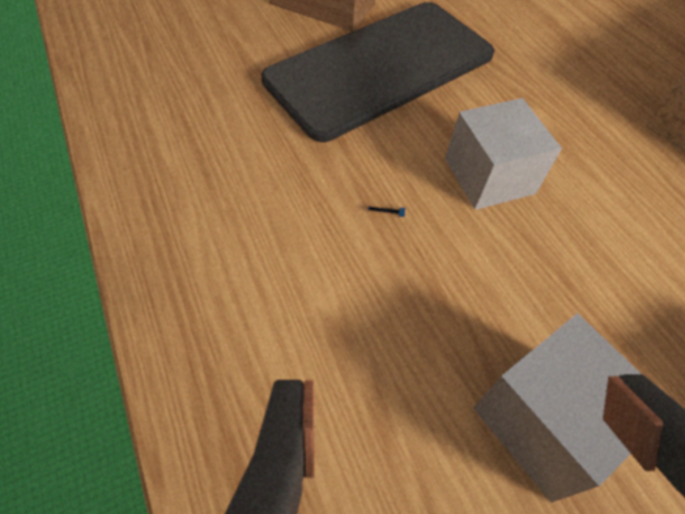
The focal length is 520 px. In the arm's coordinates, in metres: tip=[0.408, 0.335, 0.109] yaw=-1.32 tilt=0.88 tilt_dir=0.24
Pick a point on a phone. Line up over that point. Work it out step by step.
Phone: at (374, 69)
Where the gripper would land if lowered straight down: (401, 473)
Offset right in the picture ~ 0.005 m, after correcting for the viewing angle (in raw pixels, the point is left of the landing spot)
Offset up in the picture ~ 0.217 m
Picture right, in the arm's axes = (cos(yaw), sin(yaw)) = (cos(-1.32), sin(-1.32)) = (0.248, -0.969)
Picture up, in the arm's axes = (-sin(yaw), cos(yaw)) = (0.969, 0.248)
Move = offset right * picture right + offset up * picture up = 0.005 * (0.248, -0.969) + 0.217 * (0.969, 0.248) = (0.212, 0.049) m
New position = tip + move = (0.408, 0.335) + (0.212, 0.049) = (0.620, 0.384) m
Distance to move = sqrt(0.212**2 + 0.049**2) = 0.218 m
Lined up before the move (within 0.02 m)? 0.218 >= 0.02, so no
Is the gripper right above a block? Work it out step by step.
Block: at (560, 411)
Where the gripper would land if lowered straight down: (401, 473)
Offset right in the picture ~ 0.047 m
Offset up in the picture ~ 0.011 m
Picture right, in the arm's axes = (cos(yaw), sin(yaw)) = (cos(-1.32), sin(-1.32)) = (0.248, -0.969)
Picture up, in the arm's axes = (-sin(yaw), cos(yaw)) = (0.969, 0.248)
Move = offset right * picture right + offset up * picture up = 0.047 * (0.248, -0.969) + 0.011 * (0.969, 0.248) = (0.022, -0.043) m
New position = tip + move = (0.408, 0.335) + (0.022, -0.043) = (0.430, 0.292) m
Distance to move = sqrt(0.022**2 + (-0.043)**2) = 0.048 m
Lined up (within 0.02 m)? 0.048 >= 0.02, so no
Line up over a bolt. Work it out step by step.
Bolt: at (388, 211)
Where the gripper would land if lowered straight down: (401, 473)
Offset right in the picture ~ 0.006 m, after correcting for the viewing angle (in raw pixels, the point is left of the landing spot)
Offset up in the picture ~ 0.115 m
Picture right, in the arm's axes = (cos(yaw), sin(yaw)) = (cos(-1.32), sin(-1.32)) = (0.248, -0.969)
Picture up, in the arm's axes = (-sin(yaw), cos(yaw)) = (0.969, 0.248)
Move = offset right * picture right + offset up * picture up = 0.006 * (0.248, -0.969) + 0.115 * (0.969, 0.248) = (0.113, 0.023) m
New position = tip + move = (0.408, 0.335) + (0.113, 0.023) = (0.521, 0.358) m
Distance to move = sqrt(0.113**2 + 0.023**2) = 0.115 m
Lined up before the move (within 0.02 m)? 0.115 >= 0.02, so no
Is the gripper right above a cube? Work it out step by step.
Cube: at (501, 152)
Where the gripper would land if lowered straight down: (401, 473)
Offset right in the picture ~ 0.055 m
Offset up in the picture ~ 0.126 m
Picture right, in the arm's axes = (cos(yaw), sin(yaw)) = (cos(-1.32), sin(-1.32)) = (0.248, -0.969)
Picture up, in the arm's axes = (-sin(yaw), cos(yaw)) = (0.969, 0.248)
Move = offset right * picture right + offset up * picture up = 0.055 * (0.248, -0.969) + 0.126 * (0.969, 0.248) = (0.136, -0.022) m
New position = tip + move = (0.408, 0.335) + (0.136, -0.022) = (0.544, 0.313) m
Distance to move = sqrt(0.136**2 + (-0.022)**2) = 0.138 m
Lined up (within 0.02 m)? 0.138 >= 0.02, so no
